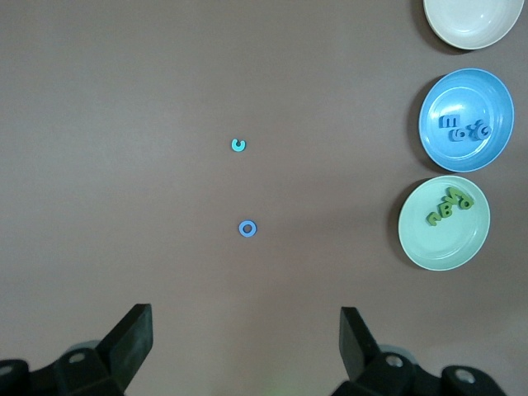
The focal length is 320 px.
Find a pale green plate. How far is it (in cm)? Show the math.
Position in the image: (437, 248)
Edge pixels: (444, 176), (444, 270)
Apparent size = 270 - 176 = 94 px
True size: about 19.7 cm
Distance = focal length * true size / apparent size = 320 * 19.7 / 94 = 67.1 cm
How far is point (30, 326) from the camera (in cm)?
61.9
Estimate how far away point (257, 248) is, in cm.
64.0
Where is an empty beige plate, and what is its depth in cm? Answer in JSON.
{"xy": [466, 21], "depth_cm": 61.0}
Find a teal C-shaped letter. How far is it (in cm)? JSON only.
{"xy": [239, 145], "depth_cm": 60.6}
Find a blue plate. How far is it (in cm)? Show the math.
Position in the image: (463, 91)
Edge pixels: (466, 68), (466, 172)
Apparent size = 172 - 68 = 104 px
True size: about 19.9 cm
Distance = focal length * true size / apparent size = 320 * 19.9 / 104 = 61.2 cm
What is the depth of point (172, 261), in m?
0.628
